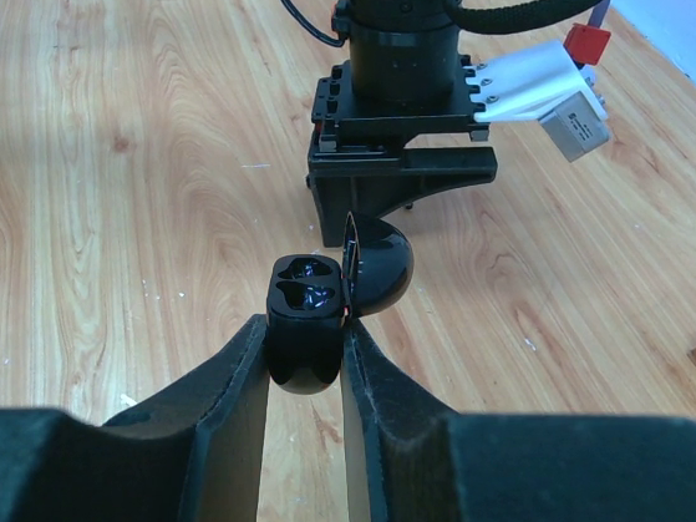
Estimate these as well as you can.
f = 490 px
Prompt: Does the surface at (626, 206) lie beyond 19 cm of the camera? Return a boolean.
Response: true

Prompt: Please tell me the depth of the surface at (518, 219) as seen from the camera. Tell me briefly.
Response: Around 39 cm.

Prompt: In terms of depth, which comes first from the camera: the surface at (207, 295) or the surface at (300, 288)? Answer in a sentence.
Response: The surface at (300, 288) sits closer.

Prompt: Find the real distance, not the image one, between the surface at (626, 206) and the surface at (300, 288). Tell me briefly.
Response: About 38 cm apart.

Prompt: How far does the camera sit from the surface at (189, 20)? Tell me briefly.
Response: Estimated at 47 cm.

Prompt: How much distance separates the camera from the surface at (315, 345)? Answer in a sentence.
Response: I'd estimate 12 cm.

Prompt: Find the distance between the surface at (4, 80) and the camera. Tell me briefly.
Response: Roughly 38 cm.

